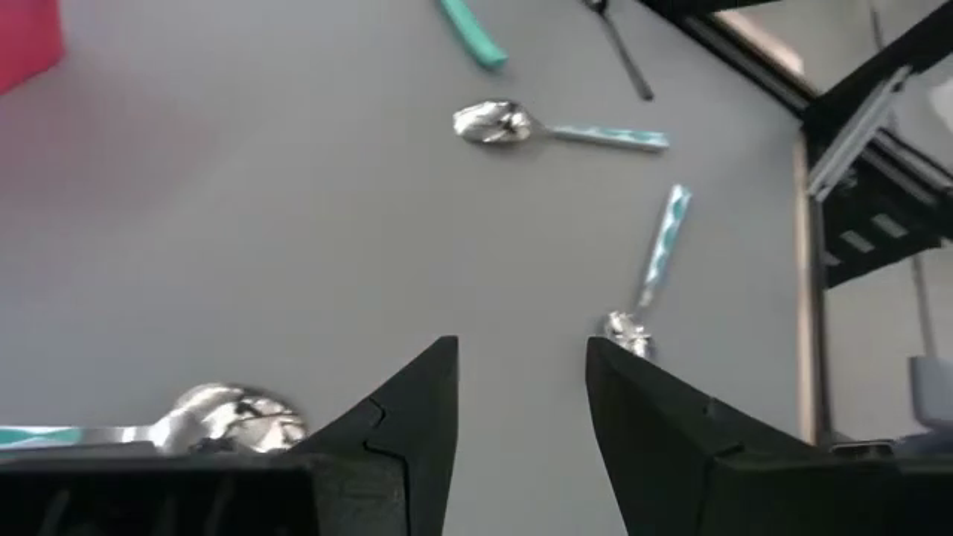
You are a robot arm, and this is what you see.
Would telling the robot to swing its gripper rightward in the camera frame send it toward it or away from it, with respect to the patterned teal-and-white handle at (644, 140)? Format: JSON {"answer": "toward it"}
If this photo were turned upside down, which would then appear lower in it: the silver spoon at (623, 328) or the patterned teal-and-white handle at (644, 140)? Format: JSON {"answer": "the patterned teal-and-white handle"}
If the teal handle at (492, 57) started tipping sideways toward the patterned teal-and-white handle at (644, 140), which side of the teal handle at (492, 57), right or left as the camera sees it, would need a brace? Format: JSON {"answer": "right"}
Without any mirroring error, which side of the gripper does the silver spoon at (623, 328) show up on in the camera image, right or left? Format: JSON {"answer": "right"}
